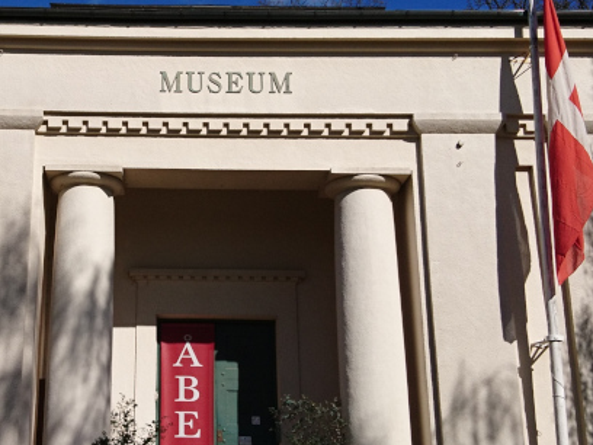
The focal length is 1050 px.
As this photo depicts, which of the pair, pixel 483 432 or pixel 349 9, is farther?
pixel 349 9

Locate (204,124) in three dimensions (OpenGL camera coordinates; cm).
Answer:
(-112, 120, -1281)

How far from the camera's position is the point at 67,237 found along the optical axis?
12.4 m

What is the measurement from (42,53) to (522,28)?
5.89 meters

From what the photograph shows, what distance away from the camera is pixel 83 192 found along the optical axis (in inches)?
492

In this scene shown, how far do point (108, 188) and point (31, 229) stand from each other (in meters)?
1.16

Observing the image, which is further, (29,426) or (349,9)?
(349,9)

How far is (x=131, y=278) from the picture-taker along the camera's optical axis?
1411cm

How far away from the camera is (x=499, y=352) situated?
12.3 metres

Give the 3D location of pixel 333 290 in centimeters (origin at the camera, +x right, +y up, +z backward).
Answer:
(48, -91, -1444)

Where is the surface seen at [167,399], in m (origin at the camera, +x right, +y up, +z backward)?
(-1.68, -2.31, -13.73)

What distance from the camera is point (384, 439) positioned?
12.0 m

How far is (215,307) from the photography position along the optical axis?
14154mm

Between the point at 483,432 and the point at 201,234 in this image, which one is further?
the point at 201,234

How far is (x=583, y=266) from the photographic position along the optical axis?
12842 mm

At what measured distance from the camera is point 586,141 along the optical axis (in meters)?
13.2

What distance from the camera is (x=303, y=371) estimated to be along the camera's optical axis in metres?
14.0

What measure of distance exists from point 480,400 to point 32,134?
5.99 m

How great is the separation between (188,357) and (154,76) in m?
3.77

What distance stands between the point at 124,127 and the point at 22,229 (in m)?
1.81

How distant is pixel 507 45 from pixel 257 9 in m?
4.45
